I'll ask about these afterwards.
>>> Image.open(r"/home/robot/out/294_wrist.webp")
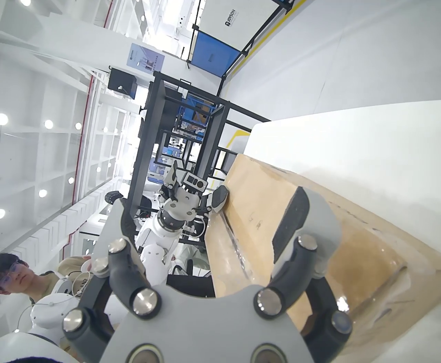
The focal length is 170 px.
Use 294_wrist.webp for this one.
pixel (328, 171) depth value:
0.33 meters
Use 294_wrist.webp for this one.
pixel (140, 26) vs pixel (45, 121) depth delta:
0.82 meters
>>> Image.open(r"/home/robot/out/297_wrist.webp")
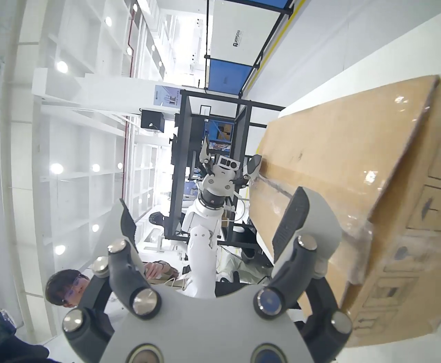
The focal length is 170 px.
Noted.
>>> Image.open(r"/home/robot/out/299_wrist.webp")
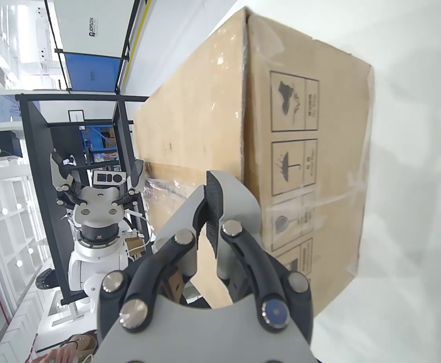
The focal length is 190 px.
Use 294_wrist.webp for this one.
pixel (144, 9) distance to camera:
3.70 meters
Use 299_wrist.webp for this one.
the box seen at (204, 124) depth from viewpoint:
0.14 meters
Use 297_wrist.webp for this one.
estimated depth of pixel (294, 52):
1.52 meters
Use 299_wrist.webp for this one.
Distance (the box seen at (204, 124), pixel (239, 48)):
0.06 meters
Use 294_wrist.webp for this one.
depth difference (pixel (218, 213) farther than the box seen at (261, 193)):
0.13 meters
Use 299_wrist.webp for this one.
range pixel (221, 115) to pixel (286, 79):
0.04 meters
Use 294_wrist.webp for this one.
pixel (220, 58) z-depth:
2.60 meters
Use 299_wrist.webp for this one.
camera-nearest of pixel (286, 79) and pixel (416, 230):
pixel (286, 79)
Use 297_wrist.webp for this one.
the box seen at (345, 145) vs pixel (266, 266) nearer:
the box seen at (345, 145)
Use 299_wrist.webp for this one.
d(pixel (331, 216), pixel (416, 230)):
0.09 meters
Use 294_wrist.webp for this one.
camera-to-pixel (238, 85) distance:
2.43 meters
